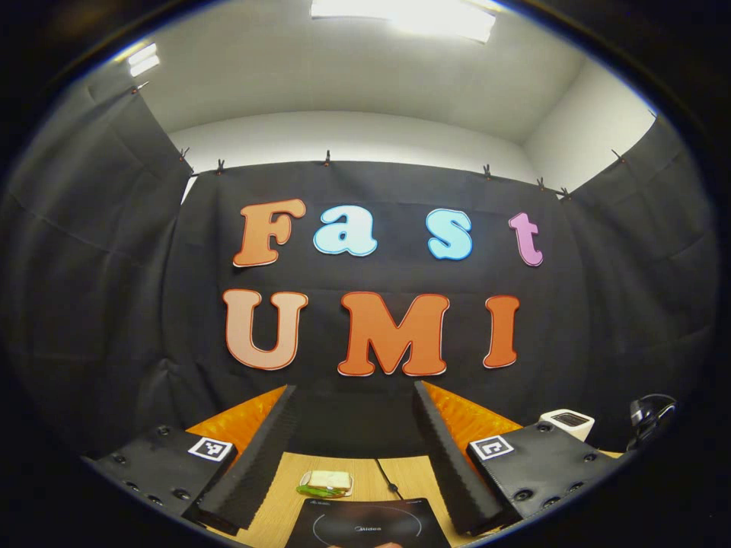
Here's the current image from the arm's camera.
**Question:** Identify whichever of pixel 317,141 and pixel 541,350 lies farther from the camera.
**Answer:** Pixel 317,141.

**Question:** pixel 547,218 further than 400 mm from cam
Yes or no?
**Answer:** Yes.

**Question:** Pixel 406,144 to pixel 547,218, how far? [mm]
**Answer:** 1896 mm.

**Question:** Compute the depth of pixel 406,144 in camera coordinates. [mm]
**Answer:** 2264 mm.

